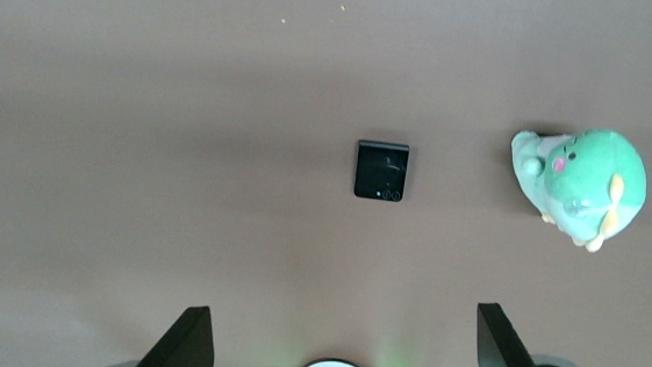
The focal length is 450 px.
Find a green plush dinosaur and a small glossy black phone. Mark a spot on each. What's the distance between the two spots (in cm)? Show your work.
Green plush dinosaur: pixel (581, 185), depth ≈ 46.4 cm
Small glossy black phone: pixel (381, 171), depth ≈ 63.6 cm
Difference across the image ≈ 20.4 cm
Depth difference = 63.6 − 46.4 = 17.2 cm
Total distance = √(difference across the image² + depth difference²) = √(20.4² + 17.2²) = 26.7 cm
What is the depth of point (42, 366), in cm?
79.8
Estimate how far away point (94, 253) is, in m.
0.72
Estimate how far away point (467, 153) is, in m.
0.64
